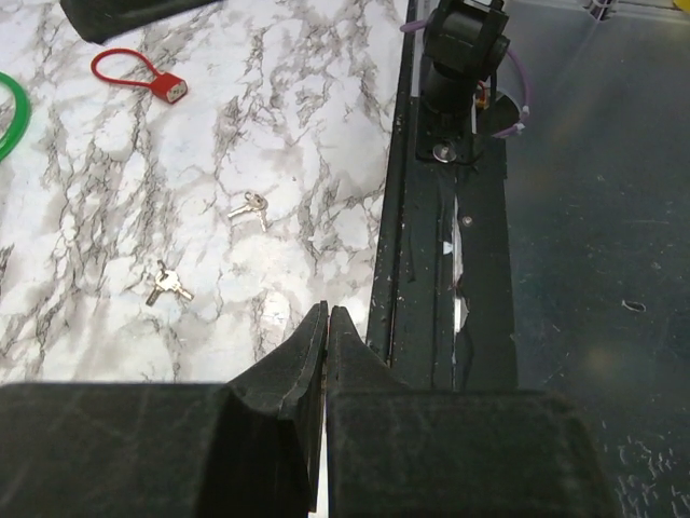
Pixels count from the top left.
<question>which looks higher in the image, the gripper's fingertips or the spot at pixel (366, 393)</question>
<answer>the gripper's fingertips</answer>
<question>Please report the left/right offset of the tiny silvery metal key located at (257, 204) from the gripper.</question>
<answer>0.096 m to the left</answer>
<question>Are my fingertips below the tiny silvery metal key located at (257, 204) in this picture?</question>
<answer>yes</answer>
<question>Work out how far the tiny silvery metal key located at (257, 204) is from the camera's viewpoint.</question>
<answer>0.477 m</answer>
